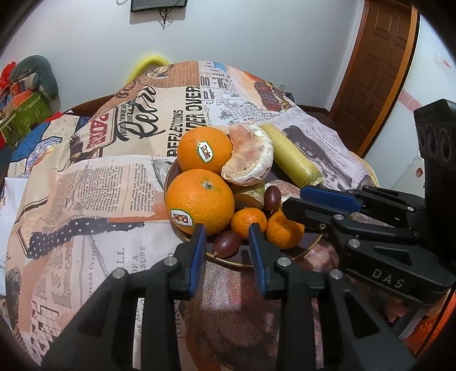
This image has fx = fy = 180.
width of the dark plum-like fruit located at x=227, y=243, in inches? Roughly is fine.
1 in
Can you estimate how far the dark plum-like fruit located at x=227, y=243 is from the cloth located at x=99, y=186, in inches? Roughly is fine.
7 in
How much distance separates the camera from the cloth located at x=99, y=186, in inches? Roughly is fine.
7 in
